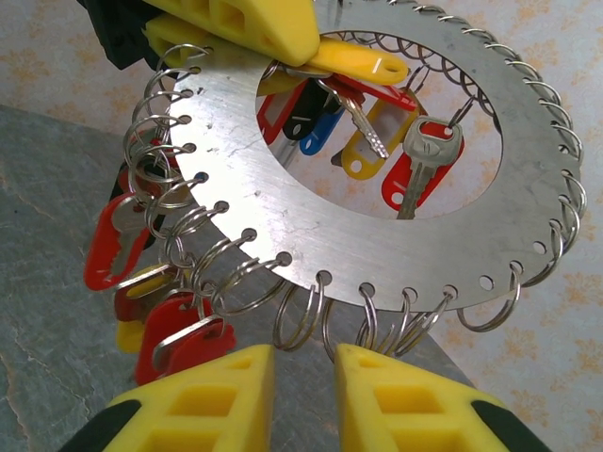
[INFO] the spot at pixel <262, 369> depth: 8 centimeters.
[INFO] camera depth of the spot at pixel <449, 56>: 15 centimeters.
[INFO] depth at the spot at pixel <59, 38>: 55 centimeters.
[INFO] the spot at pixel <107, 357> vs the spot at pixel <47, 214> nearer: The spot at pixel <107, 357>.
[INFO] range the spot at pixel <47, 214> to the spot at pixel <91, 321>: 15 centimeters.
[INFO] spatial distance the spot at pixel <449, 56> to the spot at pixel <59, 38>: 62 centimeters.
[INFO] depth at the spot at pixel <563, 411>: 53 centimeters.
